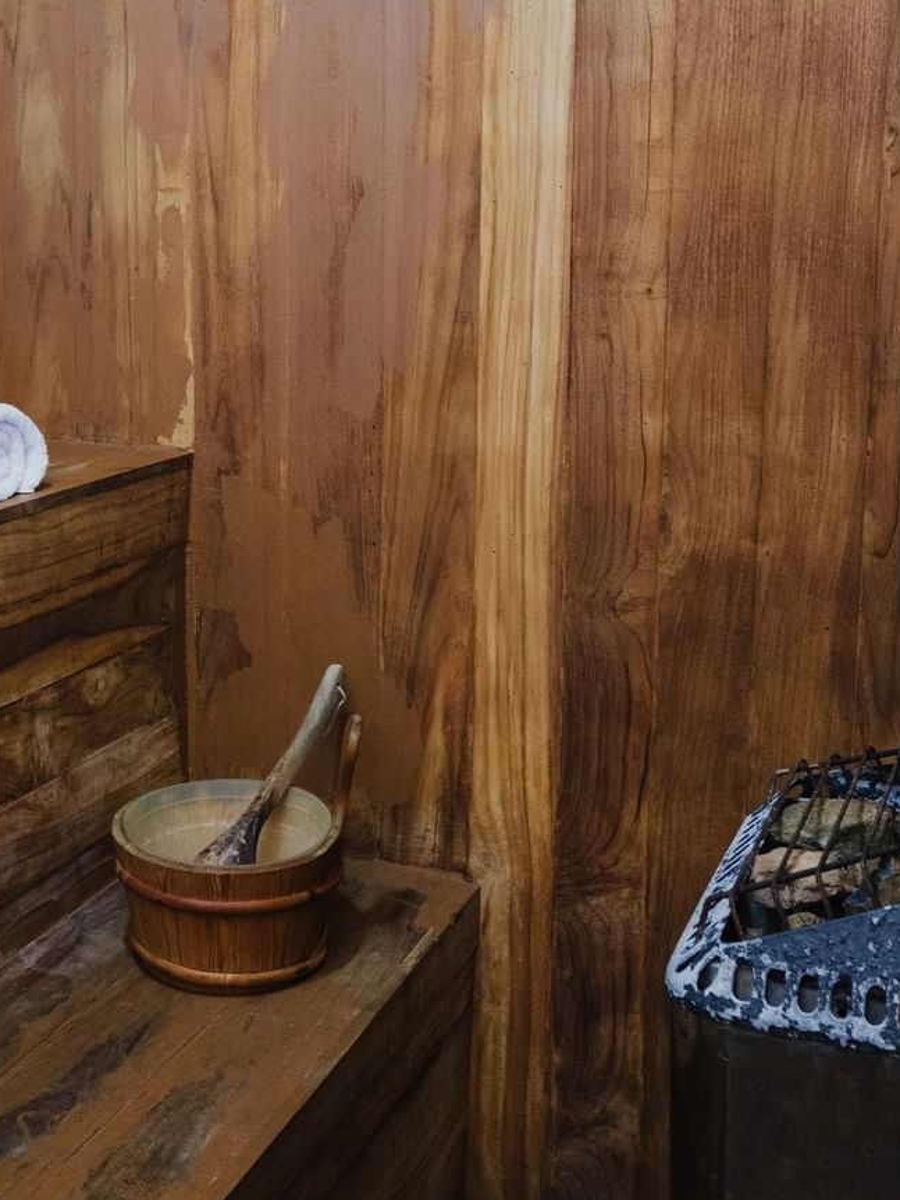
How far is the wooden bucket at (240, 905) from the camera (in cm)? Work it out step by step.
Edge pixels: (116, 873), (338, 873)
True size ~ 24.6 cm
Size in the image = 338 - 116 = 222 px
Focal length ~ 1610 px
Depth = focal length * true size / size in the image = 1610 * 24.6 / 222 = 178.4 cm
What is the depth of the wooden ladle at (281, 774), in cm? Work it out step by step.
Edge pixels: (343, 668), (207, 866)
True size ~ 27.6 cm
Size in the image = sqrt((343 - 207)**2 + (866 - 668)**2) = 240 px
Depth = focal length * true size / size in the image = 1610 * 27.6 / 240 = 185.2 cm
